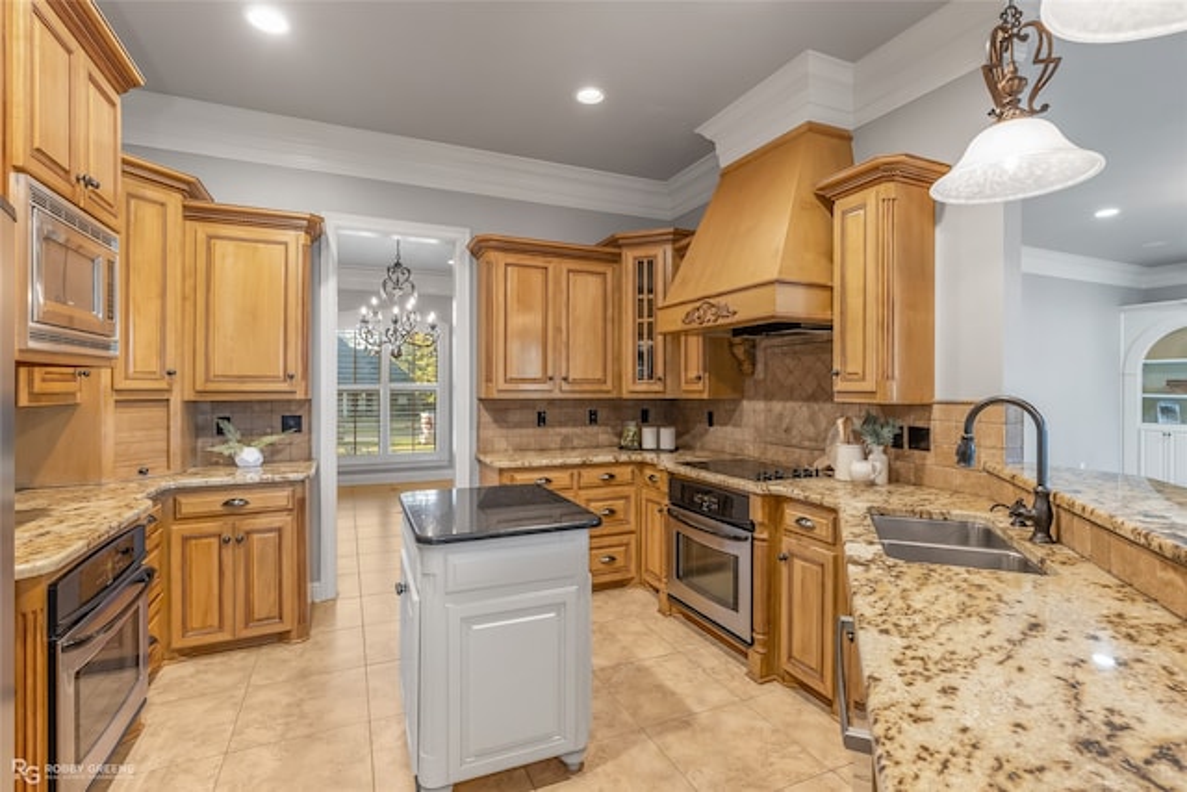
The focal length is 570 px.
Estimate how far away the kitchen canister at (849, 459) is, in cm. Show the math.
Edges: (848, 443), (848, 481)
Actual size ≈ 18.8 cm
Size in the image = 481 − 443 = 38 px
Depth = focal length × actual size ÷ size in the image = 570 × 18.8 ÷ 38 = 282.0 cm
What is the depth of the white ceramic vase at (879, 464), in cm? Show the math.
Edges: (874, 445), (884, 485)
Actual size ≈ 19.9 cm
Size in the image = √((884 − 874)² + (485 − 445)²) = 41 px
Depth = focal length × actual size ÷ size in the image = 570 × 19.9 ÷ 41 = 276.7 cm
